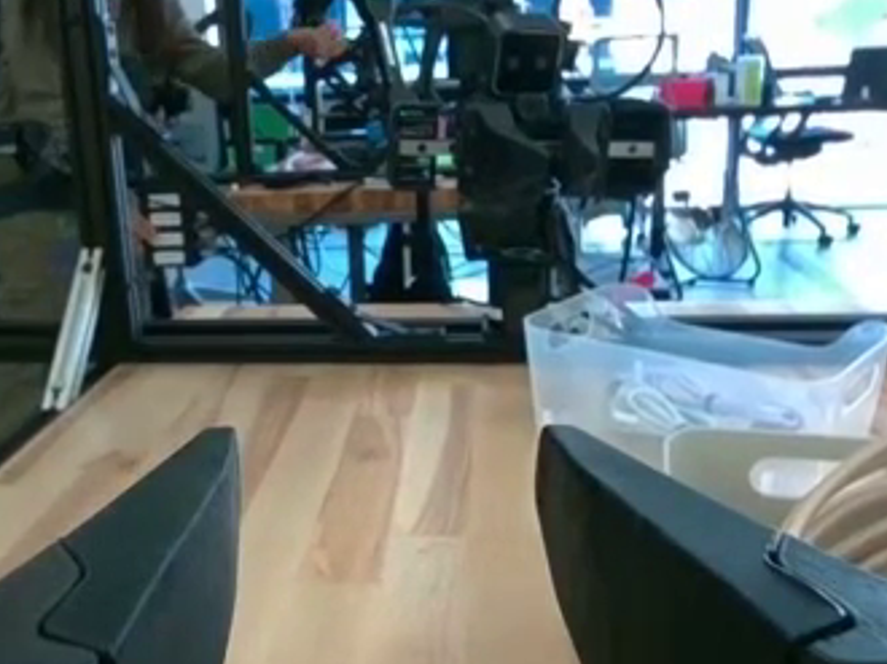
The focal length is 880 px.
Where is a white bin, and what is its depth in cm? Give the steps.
Position in the image: (638, 375)
Edges: (528, 360), (874, 408)
Size in pixels = √((874 − 528)² + (408 − 360)²) = 349 px
True size ≈ 19.4 cm
Depth = focal length × true size / size in pixels = 880 × 19.4 / 349 = 48.9 cm
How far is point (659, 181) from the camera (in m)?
0.580
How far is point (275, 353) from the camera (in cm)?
77.2
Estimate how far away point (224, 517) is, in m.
0.092
